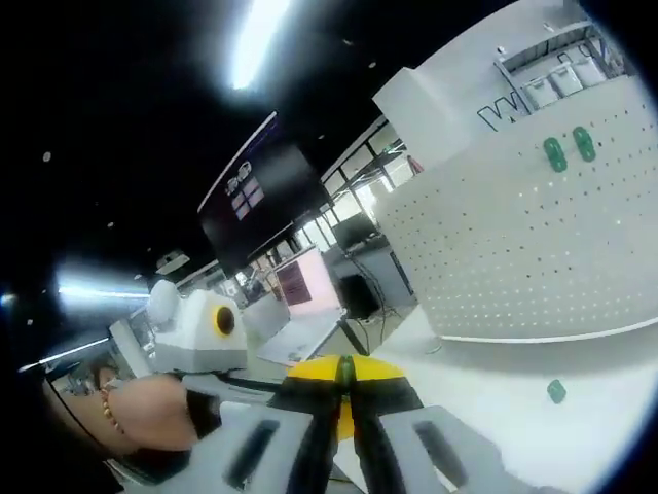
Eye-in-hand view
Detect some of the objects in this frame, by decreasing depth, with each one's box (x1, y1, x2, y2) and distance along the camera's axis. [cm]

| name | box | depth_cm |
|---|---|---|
| black computer monitor | [333, 212, 378, 250] | 300.1 |
| laptop | [257, 248, 344, 366] | 78.1 |
| large black monitor | [198, 115, 327, 276] | 61.0 |

